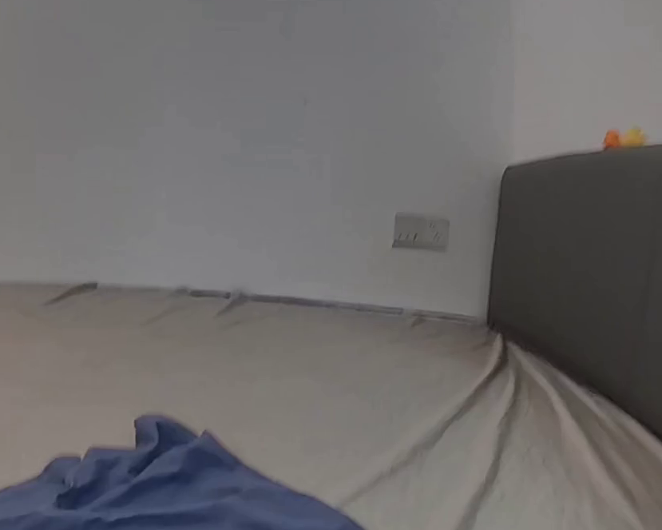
- How far back from the lens is pixel <241, 424> in centimetres? No need to be exact. Answer in JSON.
- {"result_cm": 57}
- How far back from the lens is pixel <499, 153> in centimetres? No need to be exact. Answer in JSON.
- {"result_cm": 143}
- How far back from the lens is pixel <482, 357> in centimetres? No need to be exact. Answer in JSON.
- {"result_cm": 101}
- How far back from the lens is pixel <201, 323> in centimetres? No need to be exact. Answer in JSON.
- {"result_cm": 105}
- How far back from the lens is pixel <52, 102> in centimetres? No need to be exact. Answer in JSON.
- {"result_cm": 128}
